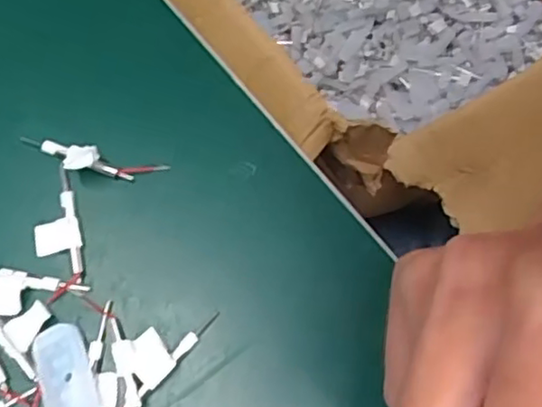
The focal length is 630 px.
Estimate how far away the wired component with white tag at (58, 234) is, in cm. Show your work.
Edges: (64, 165), (82, 287)
True size ≈ 5.7 cm
Size in the image = √((82 − 64)² + (287 − 165)²) = 123 px
Distance = focal length × true size / size in the image = 630 × 5.7 / 123 = 29.2 cm
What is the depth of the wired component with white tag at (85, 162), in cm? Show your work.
Edges: (23, 143), (168, 166)
True size ≈ 7.0 cm
Size in the image = √((168 − 23)² + (166 − 143)²) = 147 px
Distance = focal length × true size / size in the image = 630 × 7.0 / 147 = 30.0 cm
